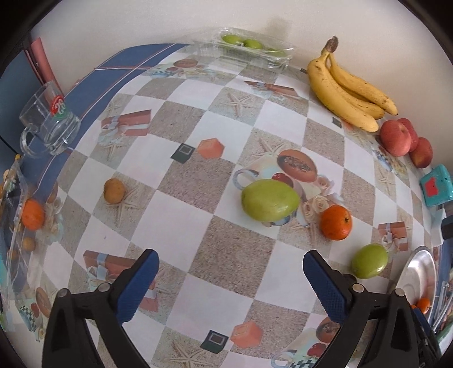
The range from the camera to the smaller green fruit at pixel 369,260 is 12.9 centimeters.
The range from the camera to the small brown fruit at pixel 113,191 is 14.8 centimeters.
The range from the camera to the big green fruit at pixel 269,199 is 14.2 centimeters.
